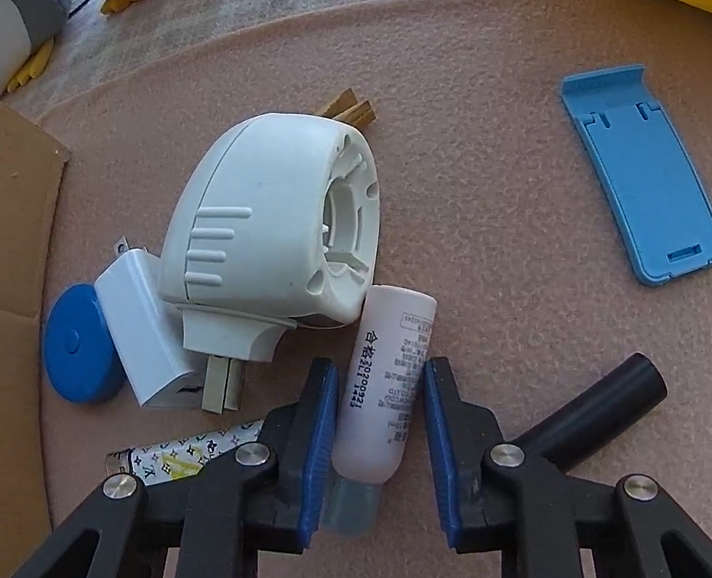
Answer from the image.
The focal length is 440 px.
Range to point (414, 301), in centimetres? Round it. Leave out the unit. 12
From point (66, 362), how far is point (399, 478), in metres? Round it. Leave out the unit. 0.14
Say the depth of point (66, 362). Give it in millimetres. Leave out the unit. 153
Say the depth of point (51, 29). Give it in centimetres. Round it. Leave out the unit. 24
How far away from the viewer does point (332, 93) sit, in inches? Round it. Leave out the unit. 6
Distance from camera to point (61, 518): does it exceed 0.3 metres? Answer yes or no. No
